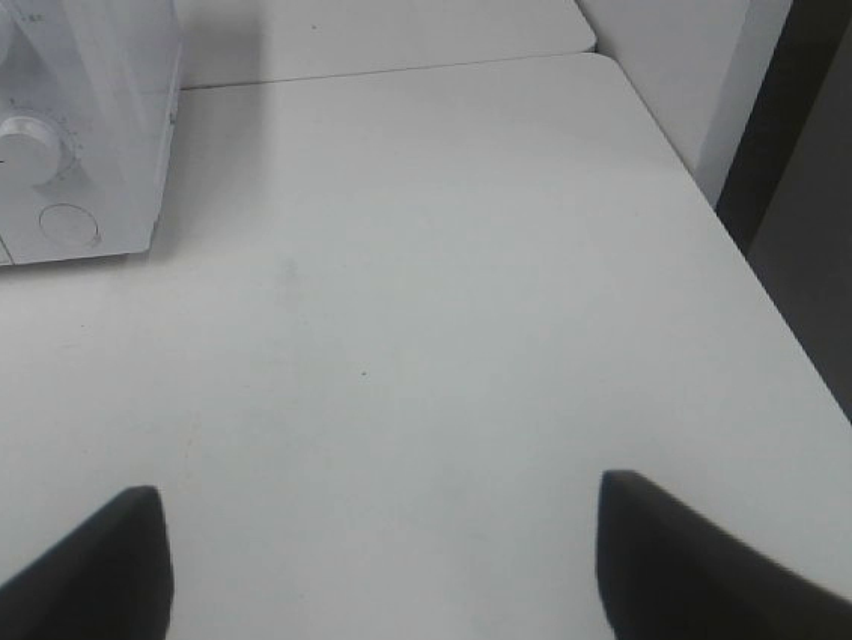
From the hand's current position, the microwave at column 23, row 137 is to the left.
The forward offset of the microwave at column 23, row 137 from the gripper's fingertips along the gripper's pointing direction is 0.34 m.
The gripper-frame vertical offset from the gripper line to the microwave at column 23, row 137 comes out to 0.02 m up.
